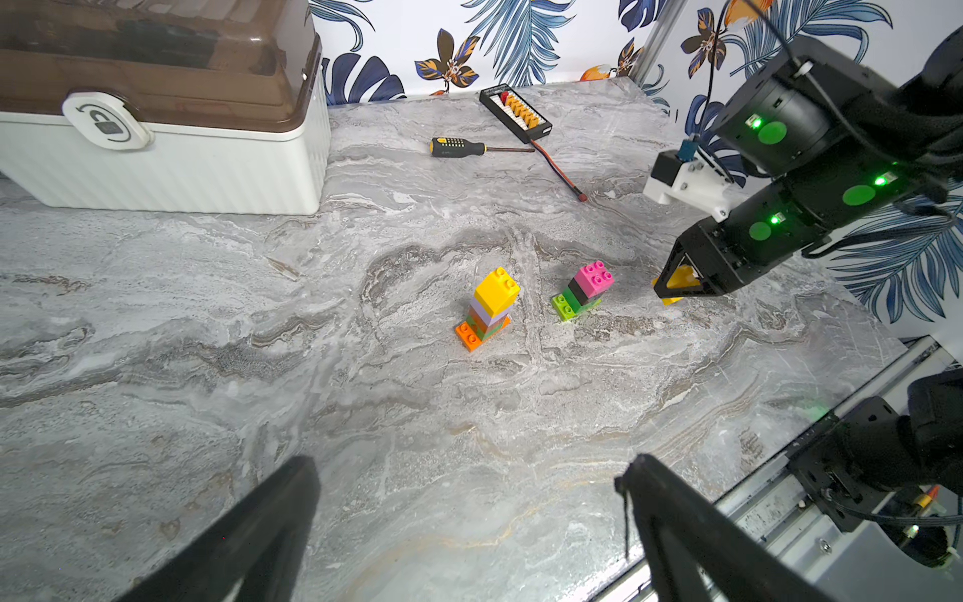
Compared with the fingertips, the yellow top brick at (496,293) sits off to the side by 2.3cm right.
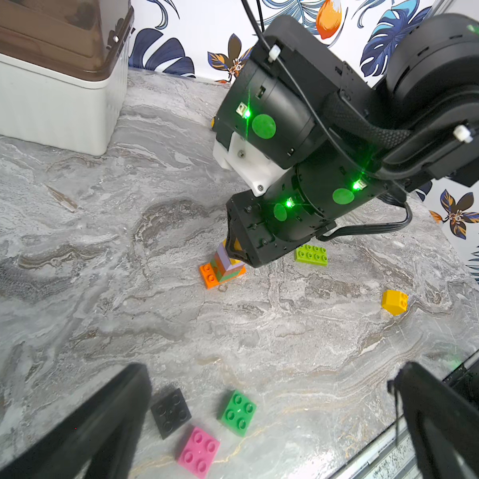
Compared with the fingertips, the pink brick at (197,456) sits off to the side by 8.0cm left.
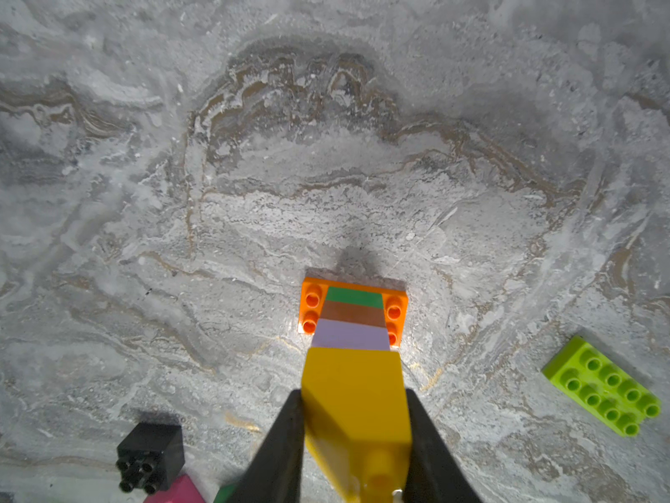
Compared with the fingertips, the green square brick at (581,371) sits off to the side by 13.8cm right.
